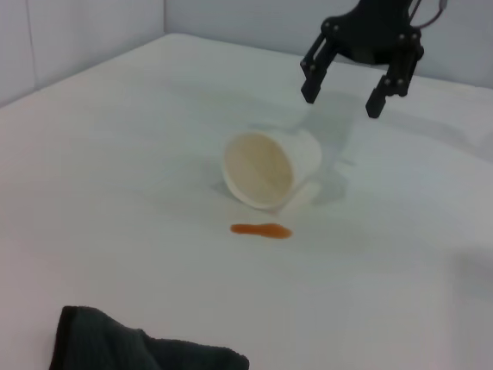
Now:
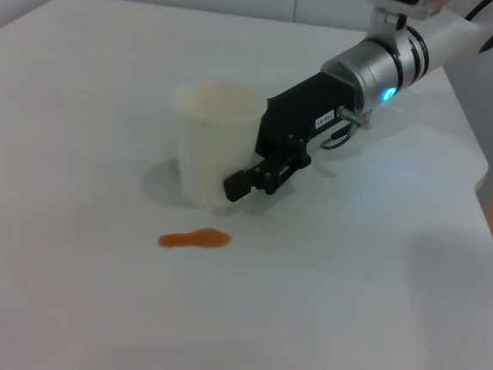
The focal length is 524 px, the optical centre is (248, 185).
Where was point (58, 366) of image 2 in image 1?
[145, 304]
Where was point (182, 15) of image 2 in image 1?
[270, 55]
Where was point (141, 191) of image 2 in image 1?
[220, 189]
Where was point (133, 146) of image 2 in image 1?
[217, 155]
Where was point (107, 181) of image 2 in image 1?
[193, 179]
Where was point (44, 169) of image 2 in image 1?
[144, 166]
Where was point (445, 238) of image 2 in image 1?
[487, 256]
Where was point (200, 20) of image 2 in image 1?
[285, 60]
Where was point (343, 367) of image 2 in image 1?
[375, 339]
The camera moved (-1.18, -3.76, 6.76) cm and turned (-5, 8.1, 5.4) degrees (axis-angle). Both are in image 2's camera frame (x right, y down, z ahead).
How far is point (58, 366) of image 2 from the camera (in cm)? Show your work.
Match in image 1: (145, 304)
Lens distortion: small
Without the rotation = (145, 304) rotated by (5, -8.1, -5.4) degrees = (78, 273)
Disparity in y = 273 - 366 = -93 px
Pixels from centre = 273 - 185 = 88 px
Depth = (focal length * move down - pixels from centre * move ahead) / disparity = (524 * (-3.76) - 88 * 6.76) / (-93) = (-1970.24 - 594.88) / (-93) = -2565.12 / (-93) = 27.6 cm
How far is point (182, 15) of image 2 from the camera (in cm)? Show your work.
Match in image 1: (270, 55)
Lens distortion: small
Without the rotation = (270, 55) rotated by (5, -8.1, -5.4) degrees = (180, 6)
Disparity in y = 6 - 15 = -9 px, too small to triangulate
Depth ~ 81.5 cm
